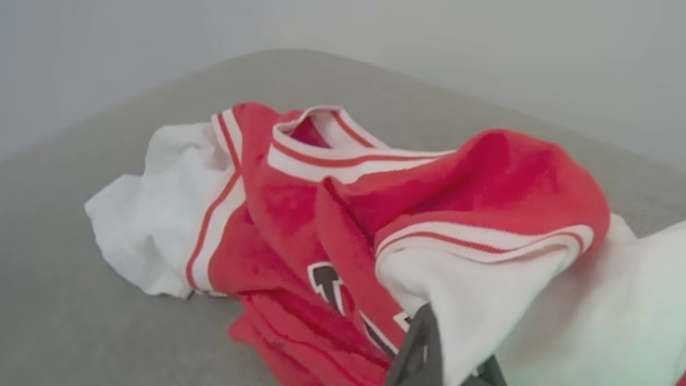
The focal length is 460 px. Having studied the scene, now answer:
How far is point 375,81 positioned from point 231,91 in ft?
0.453

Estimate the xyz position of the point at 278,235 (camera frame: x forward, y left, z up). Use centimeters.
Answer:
(19.7, 2.6, -1.8)

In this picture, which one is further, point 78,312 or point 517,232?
point 78,312

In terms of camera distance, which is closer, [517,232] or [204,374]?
[517,232]

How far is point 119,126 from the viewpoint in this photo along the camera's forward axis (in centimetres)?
46.2

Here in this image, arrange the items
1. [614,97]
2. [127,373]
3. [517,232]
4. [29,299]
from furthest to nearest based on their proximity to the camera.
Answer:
[614,97], [29,299], [127,373], [517,232]

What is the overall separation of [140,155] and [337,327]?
279mm

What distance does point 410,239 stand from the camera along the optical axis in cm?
12.7

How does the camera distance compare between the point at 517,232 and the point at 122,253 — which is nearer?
the point at 517,232

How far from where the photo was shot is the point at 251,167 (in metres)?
0.243

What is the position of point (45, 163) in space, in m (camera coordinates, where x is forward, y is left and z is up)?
(0.431, 0.240, 0.022)

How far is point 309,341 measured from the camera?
0.172 metres

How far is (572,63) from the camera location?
44.2 cm

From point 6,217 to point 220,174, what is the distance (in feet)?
0.655

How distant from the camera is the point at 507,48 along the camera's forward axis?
0.493 meters

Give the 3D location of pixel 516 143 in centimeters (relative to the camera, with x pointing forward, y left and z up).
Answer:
(15.2, -5.9, 1.7)

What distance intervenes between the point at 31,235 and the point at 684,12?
507 mm

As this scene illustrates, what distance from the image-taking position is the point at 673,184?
243 mm

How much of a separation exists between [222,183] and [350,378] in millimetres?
136

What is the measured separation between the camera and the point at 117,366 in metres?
0.223

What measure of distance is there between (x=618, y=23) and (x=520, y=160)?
0.333 metres

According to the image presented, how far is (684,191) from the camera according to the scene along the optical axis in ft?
0.773

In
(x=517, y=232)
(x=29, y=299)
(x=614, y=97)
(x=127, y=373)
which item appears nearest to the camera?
(x=517, y=232)
